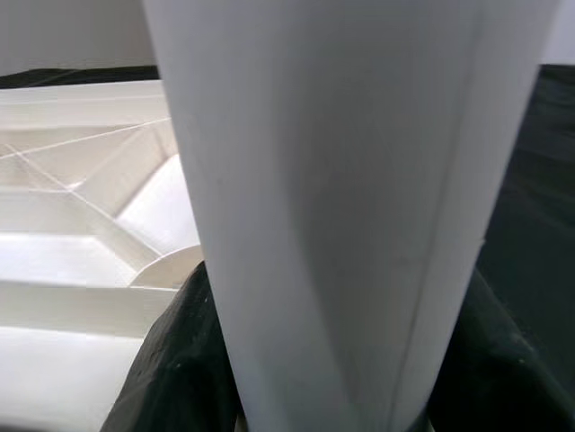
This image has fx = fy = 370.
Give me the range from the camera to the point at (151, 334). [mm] It's roughly 63 millimeters from the lens.
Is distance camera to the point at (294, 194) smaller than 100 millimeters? yes
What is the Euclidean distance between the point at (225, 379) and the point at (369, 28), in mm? About 56 millimeters, straight-line.
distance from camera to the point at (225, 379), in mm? Approximately 61 millimeters.
